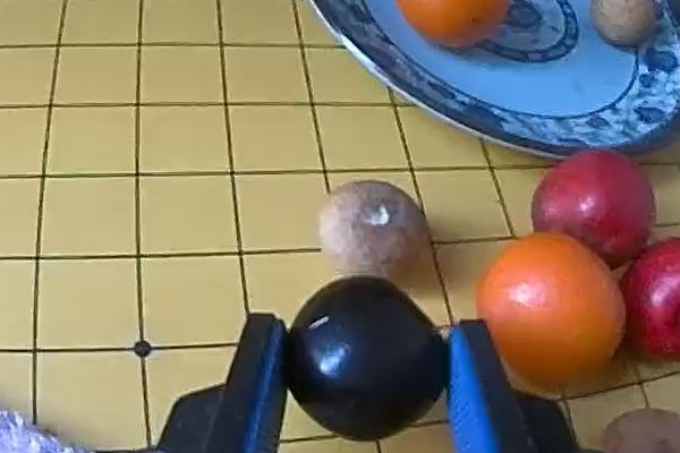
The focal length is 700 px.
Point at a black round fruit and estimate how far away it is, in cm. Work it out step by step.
Location: (364, 352)
Endpoints: (305, 303), (420, 418)
Size in pixels = √((420 - 305)² + (418 - 303)²) = 163 px
Real size ≈ 2.8 cm
Depth = focal length × real size / size in pixels = 700 × 2.8 / 163 = 12.0 cm
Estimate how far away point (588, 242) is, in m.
0.15
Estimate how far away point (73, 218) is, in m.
0.15
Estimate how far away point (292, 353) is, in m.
0.12
